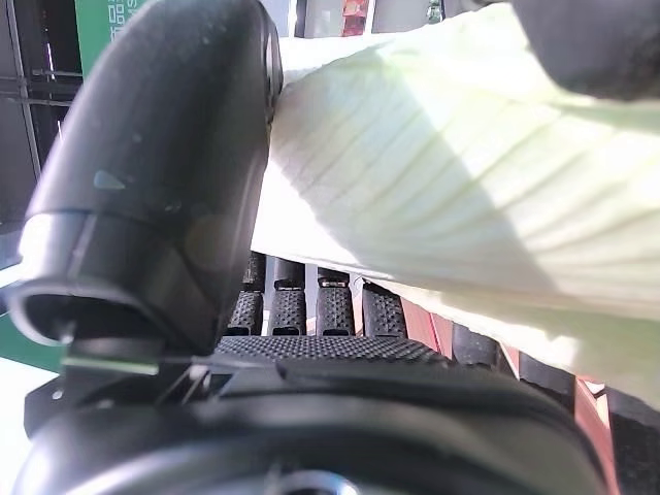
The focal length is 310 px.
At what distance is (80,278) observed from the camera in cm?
4.6

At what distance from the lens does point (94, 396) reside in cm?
4.9

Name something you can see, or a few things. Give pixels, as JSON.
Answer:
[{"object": "cabbage", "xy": [454, 196]}]

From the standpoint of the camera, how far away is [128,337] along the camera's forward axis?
5.2cm
